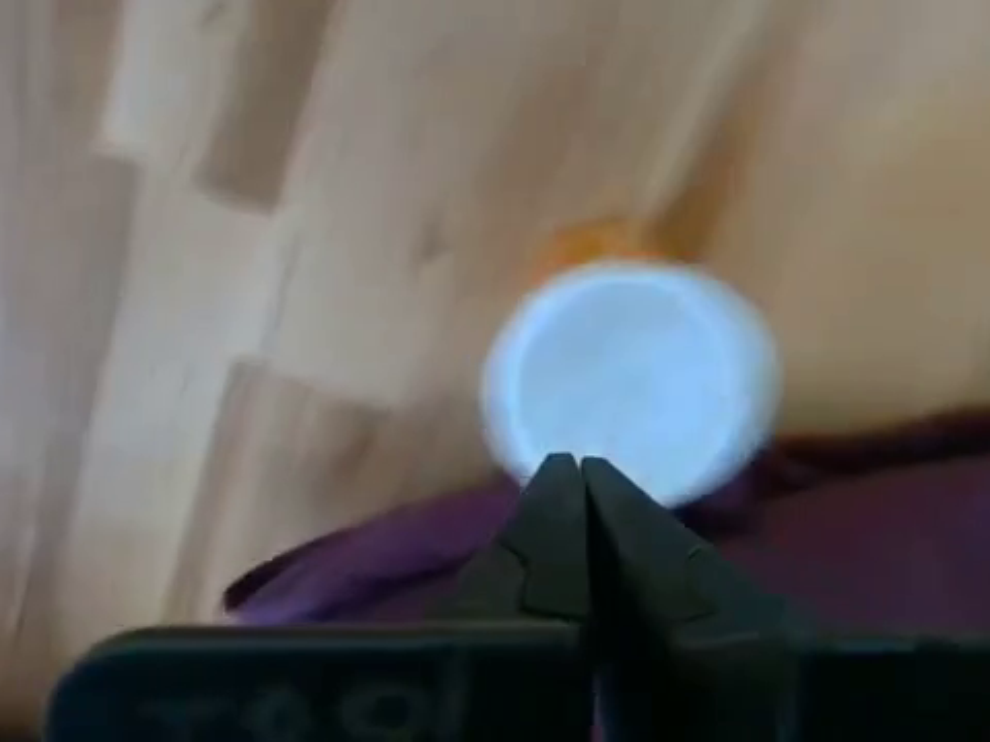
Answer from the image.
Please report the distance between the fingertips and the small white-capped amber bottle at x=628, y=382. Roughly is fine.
22mm
